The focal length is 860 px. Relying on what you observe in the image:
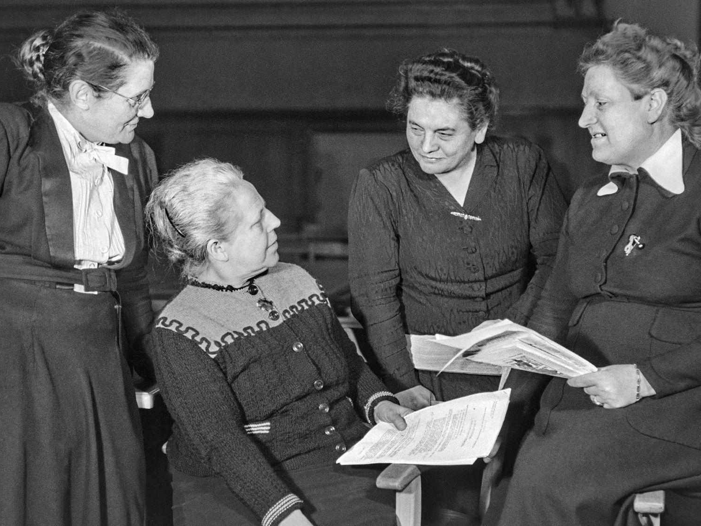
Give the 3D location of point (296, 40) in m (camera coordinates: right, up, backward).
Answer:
(-0.18, 0.76, -2.91)

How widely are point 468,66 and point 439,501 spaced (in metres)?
1.19

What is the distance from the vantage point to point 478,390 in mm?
2221

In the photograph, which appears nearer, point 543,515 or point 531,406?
point 543,515

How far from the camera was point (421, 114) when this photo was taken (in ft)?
6.55

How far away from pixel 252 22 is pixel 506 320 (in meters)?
1.78

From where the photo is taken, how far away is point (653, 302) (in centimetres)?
175

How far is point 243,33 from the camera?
2.92 metres

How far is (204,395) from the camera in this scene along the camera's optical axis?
1.66m

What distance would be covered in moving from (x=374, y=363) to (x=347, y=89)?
3.66 ft

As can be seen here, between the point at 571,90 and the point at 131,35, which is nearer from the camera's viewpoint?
the point at 131,35

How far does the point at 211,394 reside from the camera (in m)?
1.66

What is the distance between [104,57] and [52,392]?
26.7 inches

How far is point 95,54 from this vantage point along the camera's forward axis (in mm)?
1681

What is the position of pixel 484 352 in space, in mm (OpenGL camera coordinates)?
(244, -162, -1561)

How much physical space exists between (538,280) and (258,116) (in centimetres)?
127

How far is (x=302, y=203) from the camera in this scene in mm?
2954

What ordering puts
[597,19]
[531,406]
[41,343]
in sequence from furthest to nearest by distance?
1. [597,19]
2. [531,406]
3. [41,343]

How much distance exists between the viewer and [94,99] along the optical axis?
67.4 inches

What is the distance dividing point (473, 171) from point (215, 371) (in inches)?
33.4

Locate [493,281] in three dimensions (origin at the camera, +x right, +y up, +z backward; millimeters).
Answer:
(355, -46, -2140)

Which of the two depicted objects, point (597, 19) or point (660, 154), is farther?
point (597, 19)

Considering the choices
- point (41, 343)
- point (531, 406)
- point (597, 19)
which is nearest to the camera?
point (41, 343)
